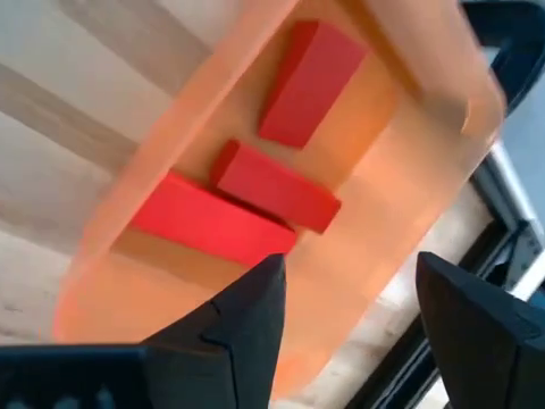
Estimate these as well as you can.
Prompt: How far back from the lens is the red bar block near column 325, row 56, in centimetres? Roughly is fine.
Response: 17

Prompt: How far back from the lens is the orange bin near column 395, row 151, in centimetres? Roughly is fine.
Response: 24

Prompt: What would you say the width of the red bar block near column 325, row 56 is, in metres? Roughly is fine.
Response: 0.03

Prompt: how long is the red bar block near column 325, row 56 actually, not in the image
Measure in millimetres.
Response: 61

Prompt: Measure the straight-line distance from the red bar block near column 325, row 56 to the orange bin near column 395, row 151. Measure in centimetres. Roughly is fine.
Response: 8

